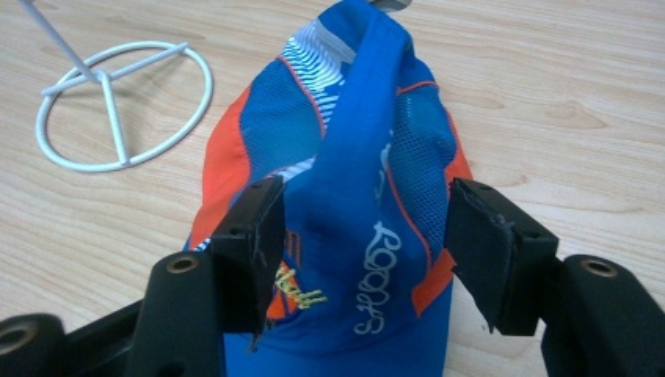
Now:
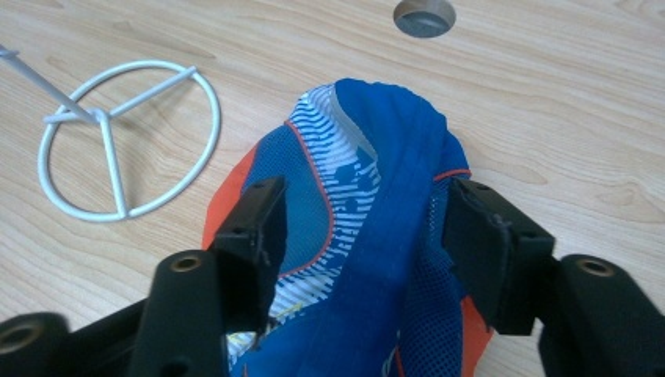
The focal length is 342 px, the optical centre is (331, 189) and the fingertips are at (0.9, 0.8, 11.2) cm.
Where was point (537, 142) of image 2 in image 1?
[492, 79]
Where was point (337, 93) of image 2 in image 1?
[322, 22]
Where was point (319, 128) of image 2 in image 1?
[306, 62]
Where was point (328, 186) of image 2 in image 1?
[319, 98]
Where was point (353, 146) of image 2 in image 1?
[338, 65]
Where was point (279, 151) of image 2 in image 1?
[272, 81]
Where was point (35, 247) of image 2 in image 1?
[33, 200]
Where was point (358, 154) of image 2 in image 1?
[342, 71]
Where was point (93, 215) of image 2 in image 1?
[92, 167]
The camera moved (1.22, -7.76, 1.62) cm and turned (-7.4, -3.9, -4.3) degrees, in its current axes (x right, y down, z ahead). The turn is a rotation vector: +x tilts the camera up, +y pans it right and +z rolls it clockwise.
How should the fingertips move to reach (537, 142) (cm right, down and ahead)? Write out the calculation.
In image 1: (492, 79)
Lens distortion: small
Without the rotation = (492, 79) rotated by (7.4, 3.9, 4.3) degrees = (541, 37)
Shift in y = 37 - 142 = -105 px
Pixels from centre = 37 - 189 = -152 px
Depth = (focal length × move down - pixels from centre × move ahead) / shift = (342 × (-7.76) - (-152) × 1.62) / (-105) = (-2653.92 - (-246.24)) / (-105) = -2407.68 / (-105) = 22.9 cm
Right of the camera = (x - centre x) × depth / focal length = (537 - 331) × 22.9 / 342 = 13.8 cm
Down from the camera = (y - centre y) × depth / focal length = (142 - 189) × 22.9 / 342 = -3.1 cm
From the fingertips = (right, down, depth) - fingertips = (13.8, -3.1, 22.9) - (0.9, 0.8, 11.2) = (12.9, -3.9, 11.7) cm
Would the fingertips close on that exact spot? no
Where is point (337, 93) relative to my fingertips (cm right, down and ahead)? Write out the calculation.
In image 1: (322, 22)
Lens distortion: small
Without the rotation = (322, 22) rotated by (7.4, 3.9, 4.3) degrees = (361, -36)
Shift in y = -36 - 93 = -129 px
Pixels from centre = -36 - 189 = -225 px
Depth = (focal length × move down - pixels from centre × move ahead) / shift = (342 × (-7.76) - (-225) × 1.62) / (-129) = (-2653.92 - (-364.5)) / (-129) = -2289.42 / (-129) = 17.7 cm
Right of the camera = (x - centre x) × depth / focal length = (337 - 331) × 17.7 / 342 = 0.3 cm
Down from the camera = (y - centre y) × depth / focal length = (93 - 189) × 17.7 / 342 = -5.0 cm
From the fingertips = (right, down, depth) - fingertips = (0.3, -5.0, 17.7) - (0.9, 0.8, 11.2) = (-0.6, -5.8, 6.5) cm
Would the fingertips close on that exact spot? no
